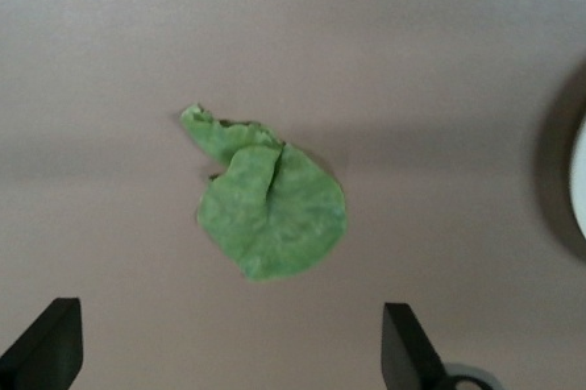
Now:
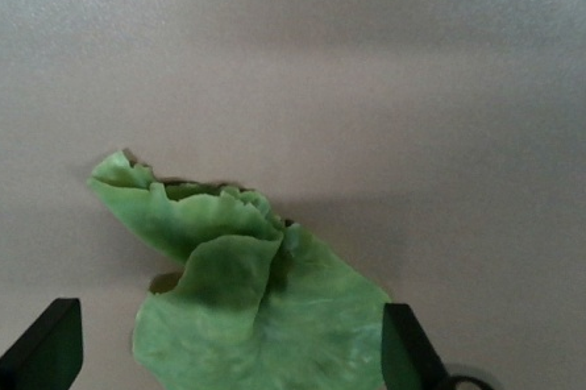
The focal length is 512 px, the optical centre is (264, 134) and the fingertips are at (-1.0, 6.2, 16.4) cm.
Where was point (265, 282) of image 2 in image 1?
[271, 175]
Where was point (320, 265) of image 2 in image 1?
[302, 166]
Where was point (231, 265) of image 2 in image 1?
[254, 163]
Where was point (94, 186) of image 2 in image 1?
[181, 122]
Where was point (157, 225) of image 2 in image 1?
[214, 143]
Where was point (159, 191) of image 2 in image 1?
[217, 124]
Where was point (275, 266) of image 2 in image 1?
[277, 166]
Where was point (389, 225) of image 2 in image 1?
[339, 146]
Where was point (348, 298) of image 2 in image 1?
[317, 186]
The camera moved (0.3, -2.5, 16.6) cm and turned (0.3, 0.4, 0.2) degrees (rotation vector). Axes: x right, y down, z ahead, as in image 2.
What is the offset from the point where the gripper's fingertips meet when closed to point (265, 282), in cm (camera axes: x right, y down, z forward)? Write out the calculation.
In image 1: (271, 175)
Lens distortion: small
With the camera's turn undone = (271, 175) rotated by (-0.3, -0.4, -0.2) degrees = (268, 178)
Shift in y = 178 − 282 = -104 px
Pixels from centre = 178 − 134 = 44 px
Depth = (focal length × move down − pixels from centre × move ahead) ÷ shift = (512 × (-2.5) − 44 × 16.6) ÷ (-104) = (-1280 − 730.4) ÷ (-104) = -2010.4 ÷ (-104) = 19.3 cm
Right of the camera = (x − centre x) × depth ÷ focal length = (265 − 264) × 19.3 ÷ 512 = 0.0 cm
Down from the camera = (y − centre y) × depth ÷ focal length = (282 − 134) × 19.3 ÷ 512 = 5.6 cm
Offset = (right, down, depth) − fingertips = (0.0, 5.6, 19.3) − (-1.0, 6.2, 16.4) = (1.0, -0.6, 2.9) cm
Is that point where the fingertips would close? no
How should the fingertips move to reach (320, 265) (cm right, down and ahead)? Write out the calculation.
In image 1: (302, 166)
Lens distortion: small
With the camera's turn undone = (302, 166) rotated by (-0.3, -0.4, -0.2) degrees = (299, 169)
Shift in y = 169 − 265 = -96 px
Pixels from centre = 169 − 134 = 35 px
Depth = (focal length × move down − pixels from centre × move ahead) ÷ shift = (512 × (-2.5) − 35 × 16.6) ÷ (-96) = (-1280 − 581) ÷ (-96) = -1861 ÷ (-96) = 19.4 cm
Right of the camera = (x − centre x) × depth ÷ focal length = (320 − 264) × 19.4 ÷ 512 = 2.1 cm
Down from the camera = (y − centre y) × depth ÷ focal length = (265 − 134) × 19.4 ÷ 512 = 5.0 cm
Offset = (right, down, depth) − fingertips = (2.1, 5.0, 19.4) − (-1.0, 6.2, 16.4) = (3.1, -1.2, 3.0) cm
Is that point where the fingertips would close? no
